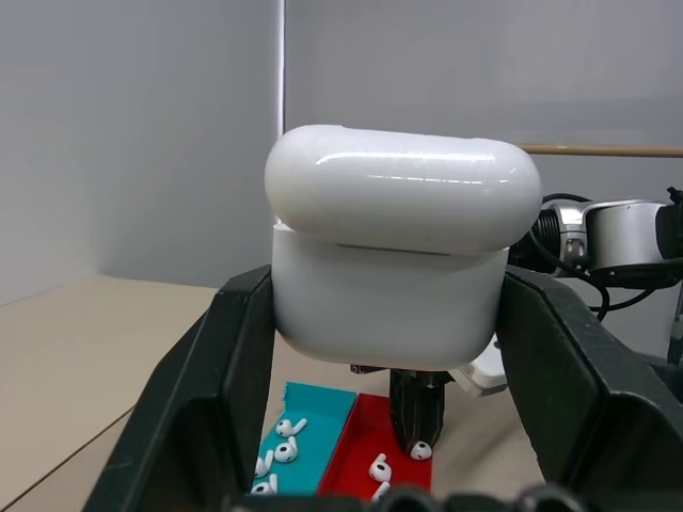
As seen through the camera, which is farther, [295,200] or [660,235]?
[660,235]

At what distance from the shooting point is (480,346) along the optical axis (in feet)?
0.303

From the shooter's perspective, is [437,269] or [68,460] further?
[68,460]

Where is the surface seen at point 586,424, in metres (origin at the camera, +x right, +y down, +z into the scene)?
(0.036, 0.025, 0.062)

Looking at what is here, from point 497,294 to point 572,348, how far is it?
0.027m

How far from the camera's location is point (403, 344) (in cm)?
9.0

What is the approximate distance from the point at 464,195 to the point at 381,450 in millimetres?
327

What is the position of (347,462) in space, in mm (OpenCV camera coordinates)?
(4, 164, 338)

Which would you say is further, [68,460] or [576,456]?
[68,460]

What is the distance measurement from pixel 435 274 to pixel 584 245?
1.006 feet

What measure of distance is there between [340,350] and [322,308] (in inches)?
0.42

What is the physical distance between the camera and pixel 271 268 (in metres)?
0.098

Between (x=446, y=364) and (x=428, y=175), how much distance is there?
4.3cm

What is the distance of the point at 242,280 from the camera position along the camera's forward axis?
3.48 inches

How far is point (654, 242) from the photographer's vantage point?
31.2cm

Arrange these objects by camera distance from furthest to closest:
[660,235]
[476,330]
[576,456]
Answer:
[660,235] → [476,330] → [576,456]

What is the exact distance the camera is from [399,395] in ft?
1.103

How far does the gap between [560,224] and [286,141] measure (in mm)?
320

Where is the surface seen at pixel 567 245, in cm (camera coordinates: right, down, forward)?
(18.0, -1.0, 33.6)

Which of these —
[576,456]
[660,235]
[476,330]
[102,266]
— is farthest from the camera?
[102,266]

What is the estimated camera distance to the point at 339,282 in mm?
87

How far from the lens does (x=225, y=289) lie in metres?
0.082

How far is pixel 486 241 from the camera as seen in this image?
7.6 centimetres
